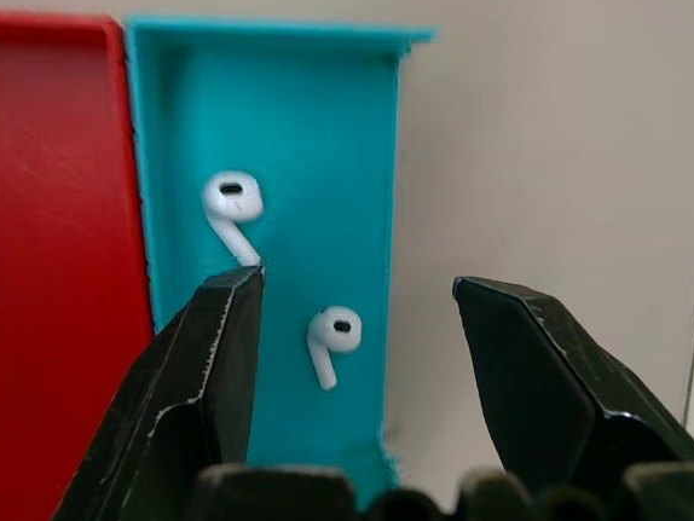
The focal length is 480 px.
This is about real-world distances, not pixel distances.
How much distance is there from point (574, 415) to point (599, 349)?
11mm

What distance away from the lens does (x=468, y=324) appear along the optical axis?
97mm

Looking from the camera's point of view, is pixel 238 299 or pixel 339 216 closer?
pixel 238 299

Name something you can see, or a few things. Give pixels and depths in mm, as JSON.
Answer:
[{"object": "blue tray", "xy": [311, 111], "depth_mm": 142}]

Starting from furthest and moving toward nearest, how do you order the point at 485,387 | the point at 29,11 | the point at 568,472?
the point at 29,11
the point at 485,387
the point at 568,472

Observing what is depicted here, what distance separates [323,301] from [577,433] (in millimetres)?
103

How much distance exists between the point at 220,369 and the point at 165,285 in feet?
0.250

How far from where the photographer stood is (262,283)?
0.116 meters

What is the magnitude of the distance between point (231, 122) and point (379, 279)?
0.069 m

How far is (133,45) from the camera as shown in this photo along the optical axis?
0.102m

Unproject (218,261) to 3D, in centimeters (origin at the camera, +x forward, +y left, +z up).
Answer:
(14.7, 4.0, 0.0)

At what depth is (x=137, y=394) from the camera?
6.1cm

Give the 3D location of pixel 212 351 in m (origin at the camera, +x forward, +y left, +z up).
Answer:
(0.065, 0.019, -0.013)

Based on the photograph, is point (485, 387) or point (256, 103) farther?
point (256, 103)

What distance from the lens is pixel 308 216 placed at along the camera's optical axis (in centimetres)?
15.2

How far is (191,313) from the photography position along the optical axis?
72mm

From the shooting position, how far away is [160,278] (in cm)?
12.8

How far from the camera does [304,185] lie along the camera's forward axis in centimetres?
14.9
